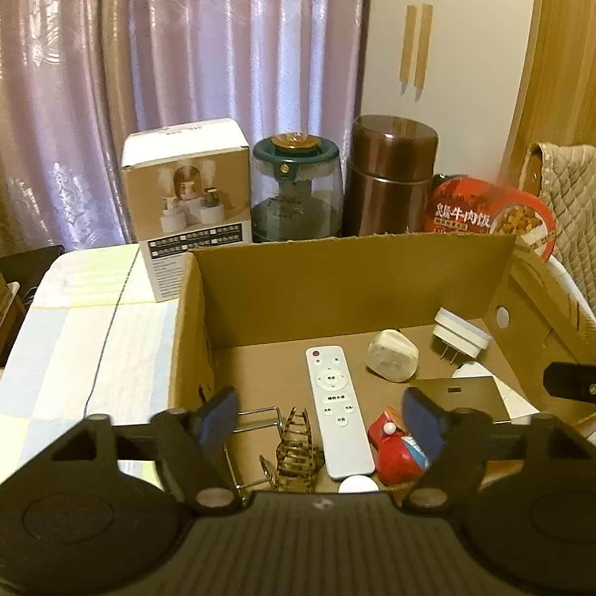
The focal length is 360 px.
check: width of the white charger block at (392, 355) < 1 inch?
No.

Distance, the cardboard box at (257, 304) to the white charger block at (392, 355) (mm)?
They're about 135 millimetres apart.

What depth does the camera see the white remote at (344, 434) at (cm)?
Looks like 29.2 centimetres.

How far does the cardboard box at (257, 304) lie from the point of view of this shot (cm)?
Roughly 33.7 centimetres from the viewpoint.

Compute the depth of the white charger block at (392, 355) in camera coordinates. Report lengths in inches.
The white charger block at (392, 355) sits about 13.2 inches away.

